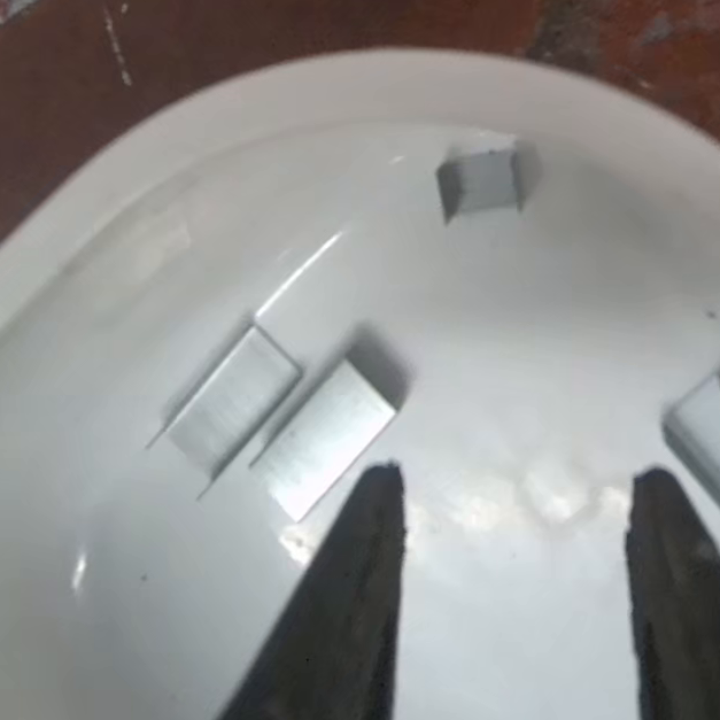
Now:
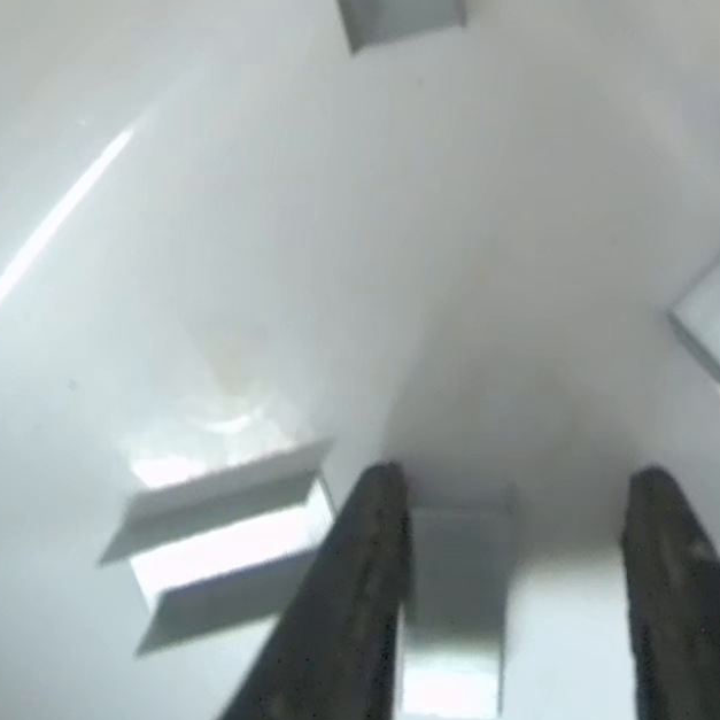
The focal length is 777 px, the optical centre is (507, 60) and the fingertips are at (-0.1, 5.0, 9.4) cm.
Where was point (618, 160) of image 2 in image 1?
[630, 304]
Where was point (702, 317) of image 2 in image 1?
[690, 417]
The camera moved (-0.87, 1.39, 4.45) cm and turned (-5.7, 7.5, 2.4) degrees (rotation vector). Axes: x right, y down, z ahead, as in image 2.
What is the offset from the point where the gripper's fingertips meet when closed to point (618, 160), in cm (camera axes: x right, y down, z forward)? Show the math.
Match in image 1: (630, 304)
Lens distortion: small
Corrected for the turn = (630, 304) rotated by (5.7, -7.5, -2.4) degrees = (534, 216)
Disparity in x = 534 - 618 = -84 px
Pixels from centre = 534 - 507 = 27 px
Depth = (focal length * move right - pixels from centre * move ahead) / disparity = (777 * (-0.87) - 27 * 4.45) / (-84) = (-675.99 - 120.15) / (-84) = -796.14 / (-84) = 9.5 cm
Right of the camera = (x - centre x) * depth / focal length = (618 - 507) * 9.5 / 777 = 1.4 cm
Down from the camera = (y - centre y) * depth / focal length = (160 - 60) * 9.5 / 777 = 1.2 cm
Offset = (right, down, depth) - fingertips = (1.4, 1.2, 9.5) - (-0.1, 5.0, 9.4) = (1.5, -3.8, 0.1) cm
Between the fingers? no
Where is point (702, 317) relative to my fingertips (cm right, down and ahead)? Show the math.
Match in image 1: (690, 417)
Lens distortion: small
Corrected for the turn = (690, 417) rotated by (5.7, -7.5, -2.4) degrees = (593, 315)
Disparity in x = 593 - 702 = -109 px
Pixels from centre = 593 - 507 = 86 px
Depth = (focal length * move right - pixels from centre * move ahead) / disparity = (777 * (-0.87) - 86 * 4.45) / (-109) = (-675.99 - 382.7) / (-109) = -1058.69 / (-109) = 9.7 cm
Right of the camera ≈ 2.4 cm
Down from the camera ≈ 3.0 cm
Offset = (right, down, depth) - fingertips = (2.4, 3.0, 9.7) - (-0.1, 5.0, 9.4) = (2.5, -2.0, 0.3) cm
Between the fingers? maybe
